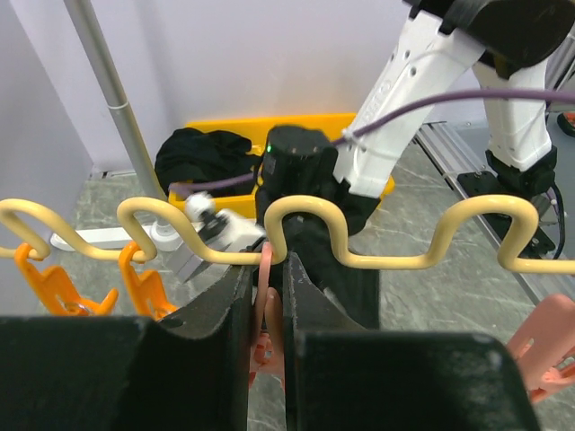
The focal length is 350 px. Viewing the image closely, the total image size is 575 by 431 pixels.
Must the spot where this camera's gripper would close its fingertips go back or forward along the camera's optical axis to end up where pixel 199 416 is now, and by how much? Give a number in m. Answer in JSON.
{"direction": "back", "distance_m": 0.088}

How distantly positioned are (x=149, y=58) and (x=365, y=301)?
57.7 cm

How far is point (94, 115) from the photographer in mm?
680

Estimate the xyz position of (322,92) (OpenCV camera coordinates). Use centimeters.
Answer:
(7.4, -25.7, 72.3)

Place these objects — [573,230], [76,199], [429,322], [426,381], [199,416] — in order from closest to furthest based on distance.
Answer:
[426,381], [199,416], [429,322], [573,230], [76,199]

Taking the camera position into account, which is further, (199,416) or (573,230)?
(573,230)

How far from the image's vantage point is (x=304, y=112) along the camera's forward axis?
29.53 inches

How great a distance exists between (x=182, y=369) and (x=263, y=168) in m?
0.313

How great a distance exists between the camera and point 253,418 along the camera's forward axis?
400 mm

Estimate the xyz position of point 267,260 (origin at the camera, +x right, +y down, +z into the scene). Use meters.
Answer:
(-0.007, 0.015, 0.123)

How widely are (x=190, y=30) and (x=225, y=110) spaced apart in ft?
0.535

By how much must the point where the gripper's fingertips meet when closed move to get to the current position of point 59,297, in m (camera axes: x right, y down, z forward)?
(-0.104, 0.021, 0.020)

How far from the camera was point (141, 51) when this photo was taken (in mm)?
613

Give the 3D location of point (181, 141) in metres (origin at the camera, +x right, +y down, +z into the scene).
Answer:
(-0.192, -0.140, 0.641)

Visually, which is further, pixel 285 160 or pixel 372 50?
pixel 372 50

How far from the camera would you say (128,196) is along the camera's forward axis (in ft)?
2.191

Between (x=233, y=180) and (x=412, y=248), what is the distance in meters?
0.325

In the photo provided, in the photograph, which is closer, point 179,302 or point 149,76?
point 179,302

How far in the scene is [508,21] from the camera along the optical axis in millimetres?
283

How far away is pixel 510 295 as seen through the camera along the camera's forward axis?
1.652ft

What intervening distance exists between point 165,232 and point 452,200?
0.508 metres

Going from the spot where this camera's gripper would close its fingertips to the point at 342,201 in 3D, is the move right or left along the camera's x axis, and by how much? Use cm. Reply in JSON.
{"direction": "right", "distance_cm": 6.7}

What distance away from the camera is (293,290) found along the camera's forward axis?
10.0 cm

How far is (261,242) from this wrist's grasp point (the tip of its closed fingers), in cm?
15.9

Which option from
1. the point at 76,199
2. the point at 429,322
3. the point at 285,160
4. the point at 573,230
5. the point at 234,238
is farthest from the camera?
the point at 76,199

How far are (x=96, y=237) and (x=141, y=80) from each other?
301 millimetres

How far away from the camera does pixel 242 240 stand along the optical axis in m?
0.298
